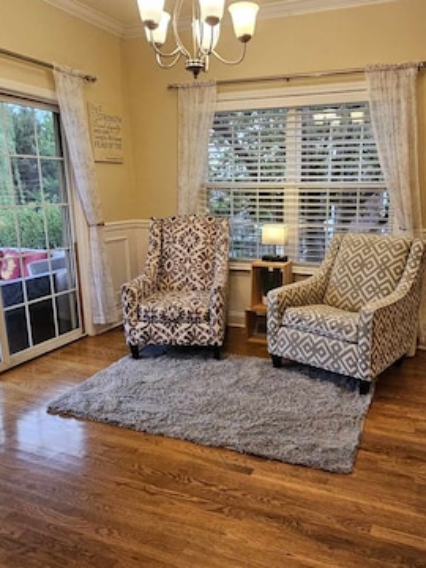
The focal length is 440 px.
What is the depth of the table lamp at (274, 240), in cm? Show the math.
Opposite edges: (274, 223), (274, 261)
Physical span ≈ 30.9 cm
Apparent span = 261 - 223 = 38 px
Depth = focal length × physical span / apparent span = 440 × 30.9 / 38 = 357.8 cm
